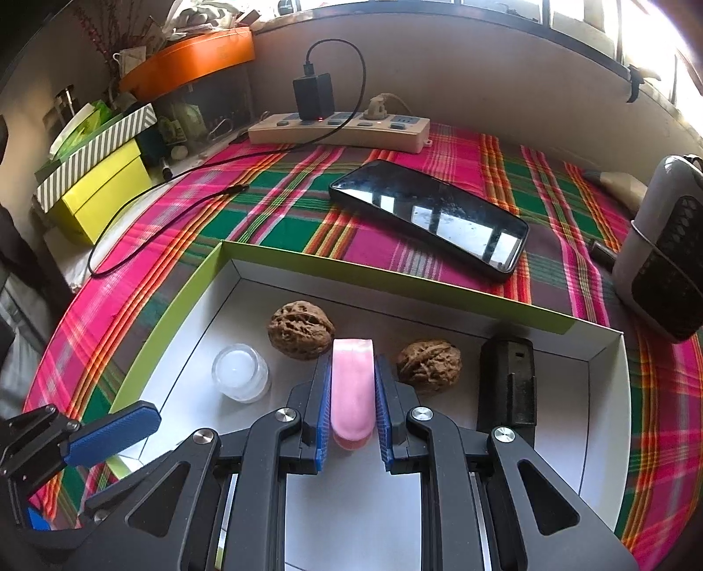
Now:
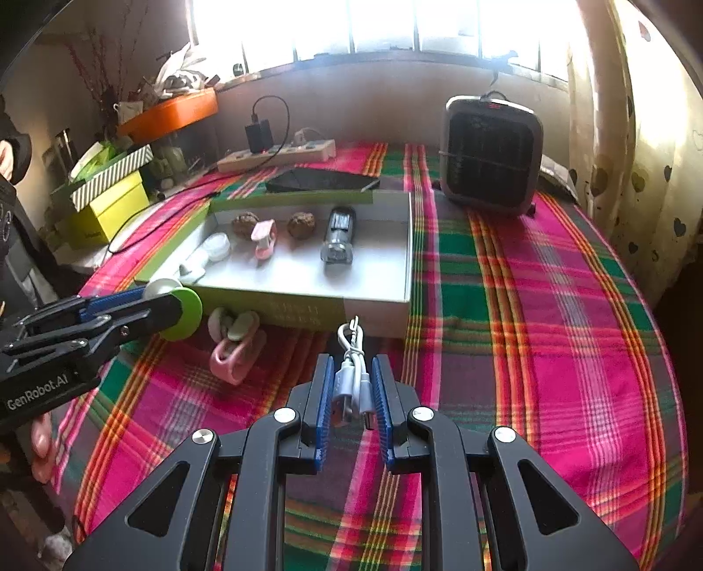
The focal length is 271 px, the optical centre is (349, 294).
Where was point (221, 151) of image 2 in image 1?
[256, 111]
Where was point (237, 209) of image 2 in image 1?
[276, 268]
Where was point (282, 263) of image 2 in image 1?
hidden
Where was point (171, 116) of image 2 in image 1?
[184, 63]
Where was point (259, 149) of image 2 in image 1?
[312, 116]
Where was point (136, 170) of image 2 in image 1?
[132, 139]
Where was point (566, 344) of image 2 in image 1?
out of view
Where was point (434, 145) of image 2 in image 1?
[553, 156]
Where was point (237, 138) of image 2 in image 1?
[281, 93]
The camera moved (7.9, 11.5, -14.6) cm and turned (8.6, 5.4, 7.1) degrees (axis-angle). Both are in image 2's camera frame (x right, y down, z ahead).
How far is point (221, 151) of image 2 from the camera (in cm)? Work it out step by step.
Same point in image 1: (256, 111)
Lens distortion: too large to triangulate
Depth by eye ≈ 61.9 cm
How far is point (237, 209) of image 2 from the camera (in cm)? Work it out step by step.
Same point in image 1: (276, 268)
Lens distortion: too large to triangulate
Depth by eye ≈ 29.2 cm
